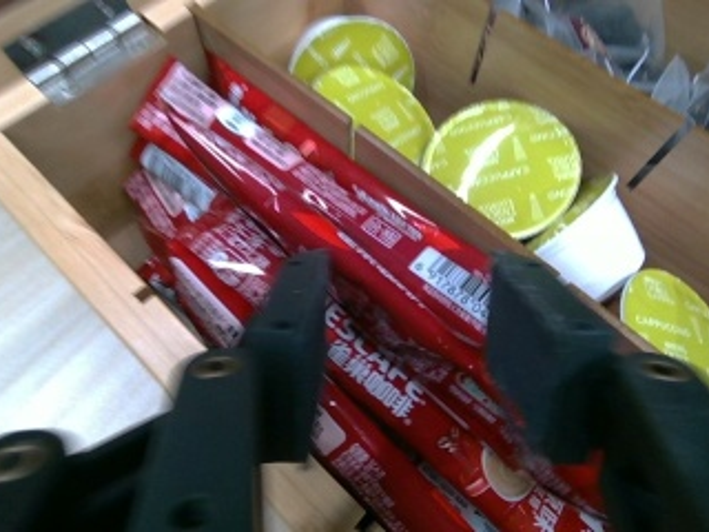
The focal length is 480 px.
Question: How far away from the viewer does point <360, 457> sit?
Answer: about 10.2cm

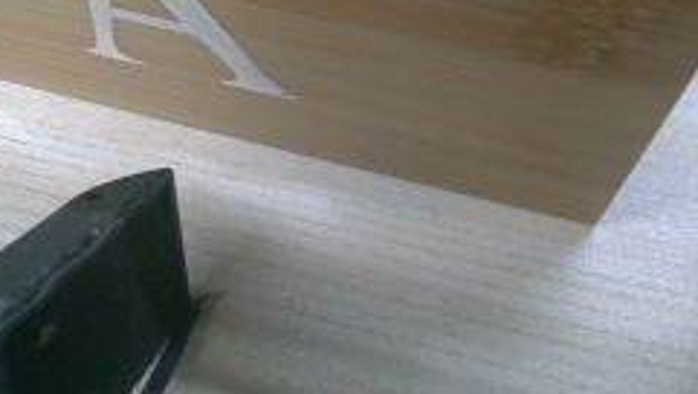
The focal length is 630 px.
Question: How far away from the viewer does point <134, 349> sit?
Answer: about 7.5cm

